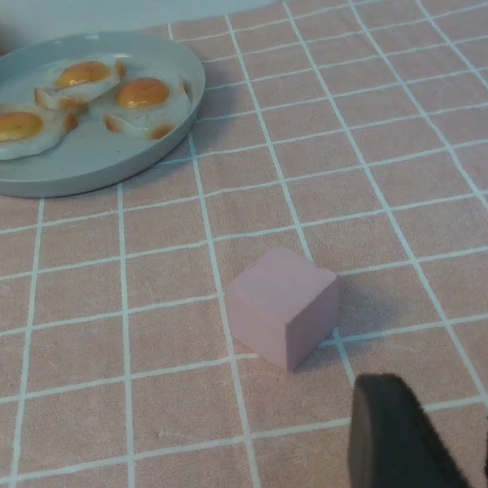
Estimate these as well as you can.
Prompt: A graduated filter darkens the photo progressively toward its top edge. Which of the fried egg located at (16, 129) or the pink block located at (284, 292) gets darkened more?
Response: the fried egg

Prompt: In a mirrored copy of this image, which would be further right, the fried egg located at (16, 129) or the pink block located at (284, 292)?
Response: the fried egg

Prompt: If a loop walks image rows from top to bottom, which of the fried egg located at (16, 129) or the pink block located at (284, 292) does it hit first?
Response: the fried egg

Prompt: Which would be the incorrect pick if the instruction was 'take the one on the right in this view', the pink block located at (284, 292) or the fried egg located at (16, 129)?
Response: the fried egg

